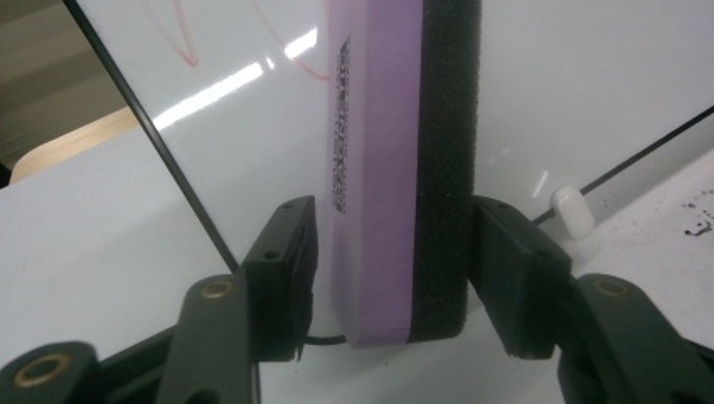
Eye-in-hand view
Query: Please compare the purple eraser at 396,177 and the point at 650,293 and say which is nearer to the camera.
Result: The purple eraser at 396,177 is closest.
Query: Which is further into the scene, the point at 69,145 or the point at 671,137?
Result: Probably the point at 69,145.
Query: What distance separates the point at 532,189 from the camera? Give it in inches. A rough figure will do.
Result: It's roughly 6 in from the lens.
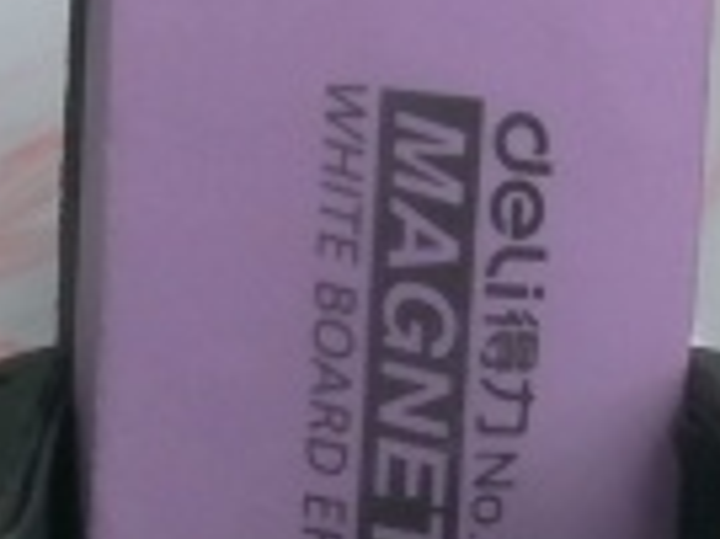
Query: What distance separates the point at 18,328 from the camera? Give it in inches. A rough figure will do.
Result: It's roughly 6 in from the lens.
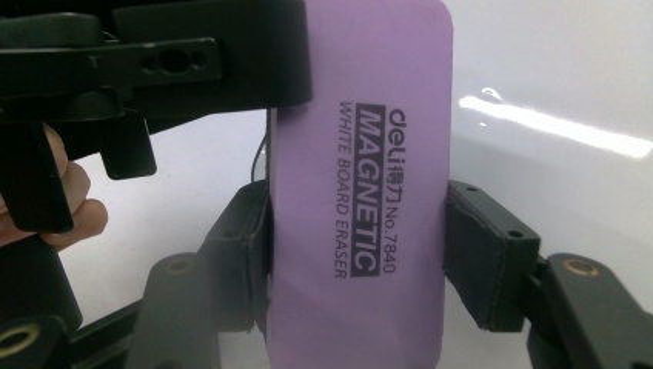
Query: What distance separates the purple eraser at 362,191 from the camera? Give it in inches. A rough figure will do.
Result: It's roughly 3 in from the lens.
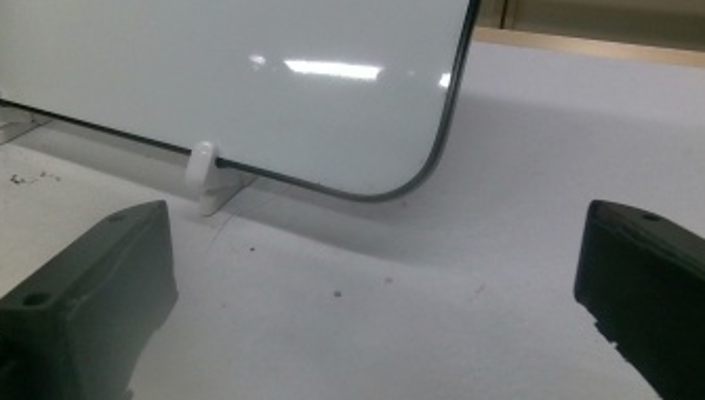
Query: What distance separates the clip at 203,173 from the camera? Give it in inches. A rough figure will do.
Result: It's roughly 8 in from the lens.
